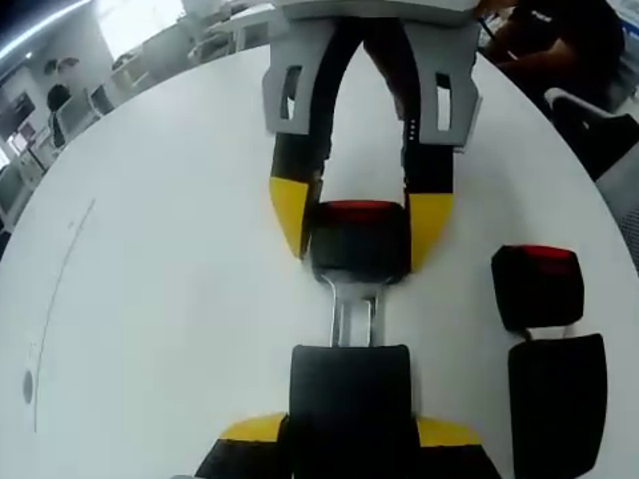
- Depth estimate for the surface at (164, 467), please.
(1) 62 mm (2) 181 mm (3) 106 mm (4) 36 mm
- 3
- The surface at (292, 383) from the surface at (341, 353), distance?
(1) 24 mm (2) 52 mm (3) 245 mm (4) 113 mm
- 1
- the camera and the surface at (281, 253) more than 100 mm apart?
(1) Yes (2) No
- 1
- Depth check: which is nearer the camera, the surface at (148, 190) or the surface at (341, 353)?
(1) the surface at (341, 353) (2) the surface at (148, 190)
- 1
- Let me know the depth of the surface at (370, 45).
(1) 240 mm (2) 451 mm (3) 127 mm
- 3
- Range to the surface at (234, 419)?
(1) 182 mm (2) 277 mm (3) 120 mm
- 3
- Tell me the distance from the viewpoint to the surface at (292, 383).
(1) 461 mm (2) 48 mm (3) 102 mm (4) 216 mm
- 3
- Say how far the surface at (281, 253) is from the surface at (234, 419).
(1) 470 mm (2) 1012 mm (3) 218 mm (4) 101 mm
- 4
